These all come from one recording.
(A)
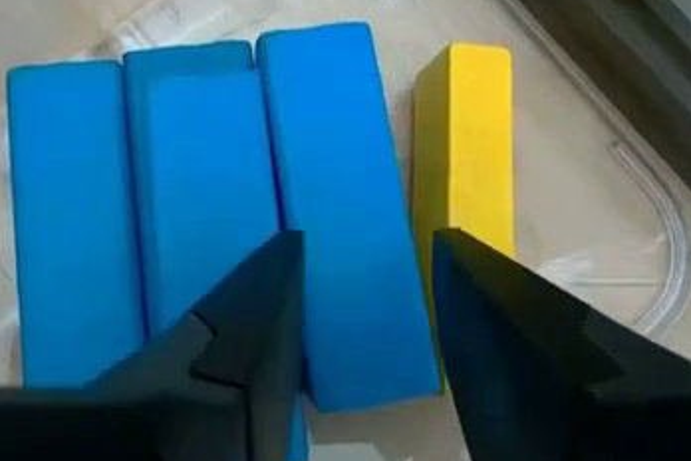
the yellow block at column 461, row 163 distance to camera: 5.6 inches
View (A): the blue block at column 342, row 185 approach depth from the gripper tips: 0.9 inches
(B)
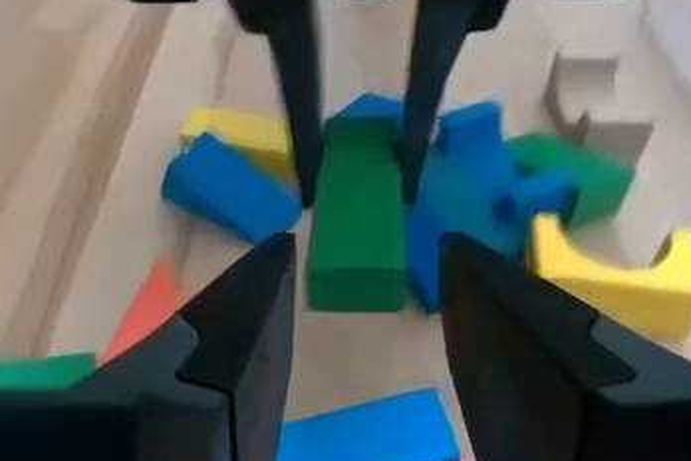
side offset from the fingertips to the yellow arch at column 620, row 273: 4.0 inches to the right
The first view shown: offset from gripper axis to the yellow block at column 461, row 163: 0.9 inches to the right / 0.1 inches up
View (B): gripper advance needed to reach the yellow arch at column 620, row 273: 4.2 inches
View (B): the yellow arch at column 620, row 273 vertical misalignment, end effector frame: 2.7 inches down
